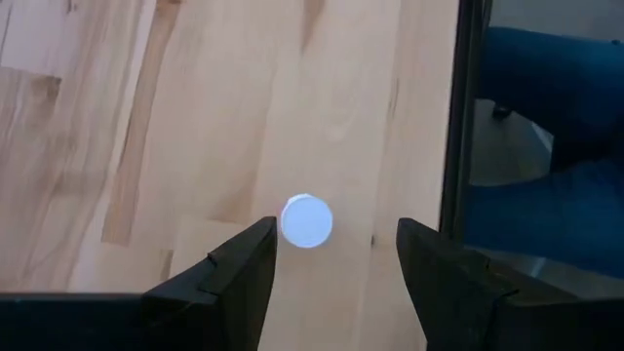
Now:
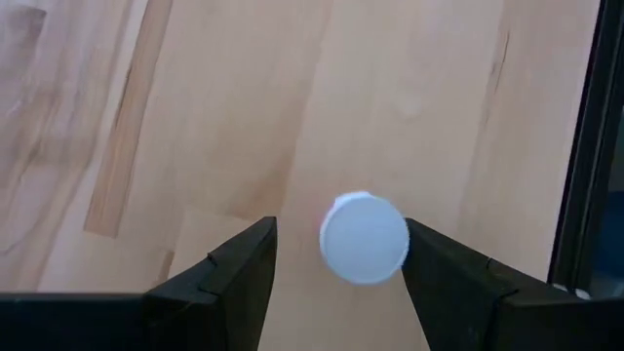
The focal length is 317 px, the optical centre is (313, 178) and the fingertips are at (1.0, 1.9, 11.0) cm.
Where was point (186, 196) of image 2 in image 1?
[180, 208]
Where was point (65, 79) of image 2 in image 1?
[80, 128]
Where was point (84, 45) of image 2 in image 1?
[93, 102]
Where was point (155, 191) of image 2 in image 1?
[156, 207]
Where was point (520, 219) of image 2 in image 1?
[415, 208]
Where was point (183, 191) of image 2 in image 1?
[178, 205]
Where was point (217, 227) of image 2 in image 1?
[208, 230]
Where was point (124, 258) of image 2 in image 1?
[134, 261]
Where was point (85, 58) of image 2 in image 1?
[94, 111]
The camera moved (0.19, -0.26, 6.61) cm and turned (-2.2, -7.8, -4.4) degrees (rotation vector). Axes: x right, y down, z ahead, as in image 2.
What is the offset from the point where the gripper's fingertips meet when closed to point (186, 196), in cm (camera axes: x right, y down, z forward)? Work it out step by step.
Match in image 1: (180, 208)
Lens distortion: small
Corrected for the turn = (180, 208) rotated by (2.2, 7.8, 4.4) degrees = (227, 186)
Parallax in x = 227 − 186 = 41 px
Pixels from centre = 227 − 313 = -86 px
Depth = (focal length × move right − pixels from centre × move ahead) / parallax = (317 × 0.19 − (-86) × 6.61) / 41 = (60.23 − (-568.46)) / 41 = 628.69 / 41 = 15.3 cm
Right of the camera = (x − centre x) × depth / focal length = (186 − 313) × 15.3 / 317 = -6.1 cm
Down from the camera = (y − centre y) × depth / focal length = (196 − 178) × 15.3 / 317 = 0.9 cm
From the fingertips = (right, down, depth) − fingertips = (-6.1, 0.9, 15.3) − (1.0, 1.9, 11.0) = (-7.1, -1.0, 4.3) cm
Between the fingers? no
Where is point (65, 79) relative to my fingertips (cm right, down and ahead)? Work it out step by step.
Match in image 1: (80, 128)
Lens distortion: small
Corrected for the turn = (80, 128) rotated by (2.2, 7.8, 4.4) degrees = (144, 105)
Parallax in x = 144 − 65 = 79 px
Pixels from centre = 144 − 313 = -169 px
Depth = (focal length × move right − pixels from centre × move ahead) / parallax = (317 × 0.19 − (-169) × 6.61) / 79 = (60.23 − (-1117.09)) / 79 = 1177.32 / 79 = 14.9 cm
Right of the camera ≈ -11.8 cm
Down from the camera ≈ -4.7 cm
From the fingertips = (right, down, depth) − fingertips = (-11.8, -4.7, 14.9) − (1.0, 1.9, 11.0) = (-12.8, -6.6, 3.9) cm
Between the fingers? no
